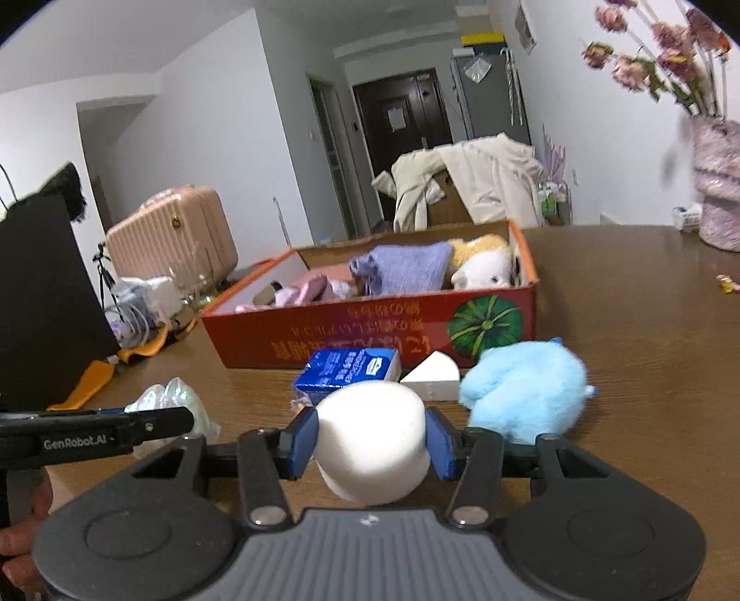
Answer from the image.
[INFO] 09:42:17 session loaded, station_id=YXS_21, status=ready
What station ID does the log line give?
The station ID is YXS_21.
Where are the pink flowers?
The pink flowers are in a vase on the table.
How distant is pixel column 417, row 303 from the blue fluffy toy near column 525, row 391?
11 centimetres
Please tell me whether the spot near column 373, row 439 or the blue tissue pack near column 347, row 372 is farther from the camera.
The blue tissue pack
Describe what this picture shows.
A black gripper with blue tips holds a rounded white object over a brown table, with a red box of soft items, a blue pack, a white wedge and a light blue fluffy toy behind it, in a white-walled room.
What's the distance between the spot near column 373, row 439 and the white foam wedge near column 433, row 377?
13 centimetres
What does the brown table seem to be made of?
The table seems to be made of wood.
